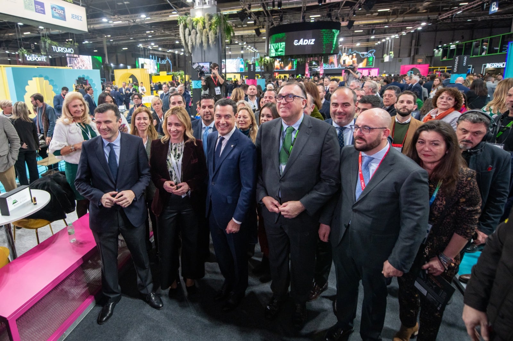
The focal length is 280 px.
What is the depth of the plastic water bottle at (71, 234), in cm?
265.6
